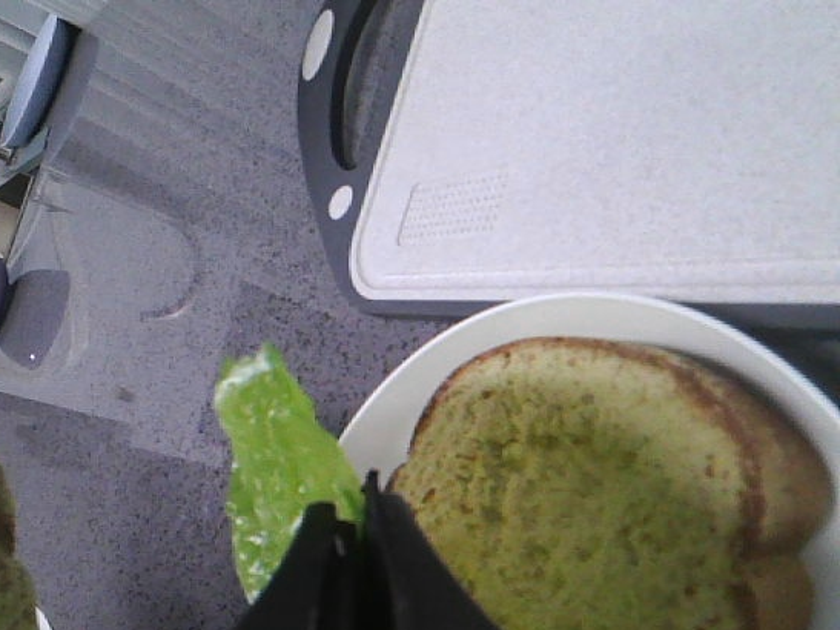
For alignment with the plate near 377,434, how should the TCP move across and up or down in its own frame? 7 mm right and 39 mm down
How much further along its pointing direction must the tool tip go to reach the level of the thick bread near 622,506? ~34 mm
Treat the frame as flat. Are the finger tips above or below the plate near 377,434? below
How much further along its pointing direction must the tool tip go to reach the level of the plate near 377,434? ~120 mm
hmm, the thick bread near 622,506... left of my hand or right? right
